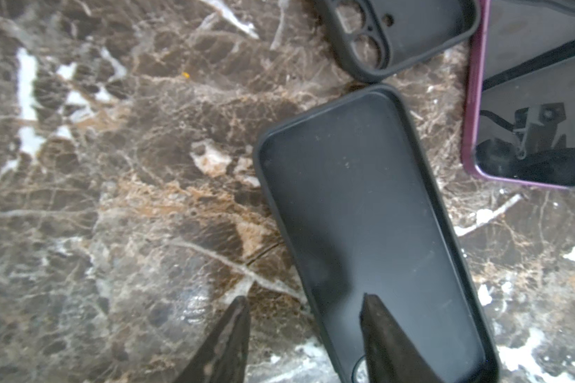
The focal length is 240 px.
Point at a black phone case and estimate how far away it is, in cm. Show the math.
Position in the image: (341, 166)
Edges: (303, 285), (452, 228)
Apparent size = sqrt((452 - 303)^2 + (285 - 228)^2) = 160 px
Real size ≈ 7.6 cm
Distance from the camera = focal length * real size / apparent size = 240 * 7.6 / 160 = 11.4 cm
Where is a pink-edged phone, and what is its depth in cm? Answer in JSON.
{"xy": [537, 38], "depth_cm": 11.9}
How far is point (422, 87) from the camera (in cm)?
11.8
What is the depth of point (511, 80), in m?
0.117
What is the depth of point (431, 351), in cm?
11.7
